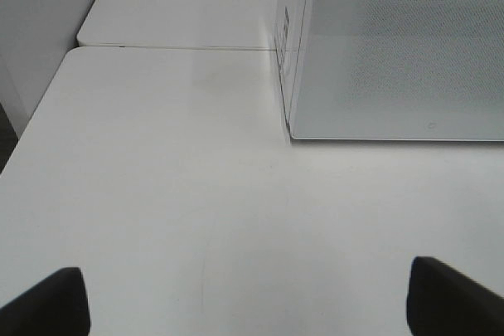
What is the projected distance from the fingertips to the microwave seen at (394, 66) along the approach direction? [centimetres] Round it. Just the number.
34

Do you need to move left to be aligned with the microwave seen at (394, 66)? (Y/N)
N

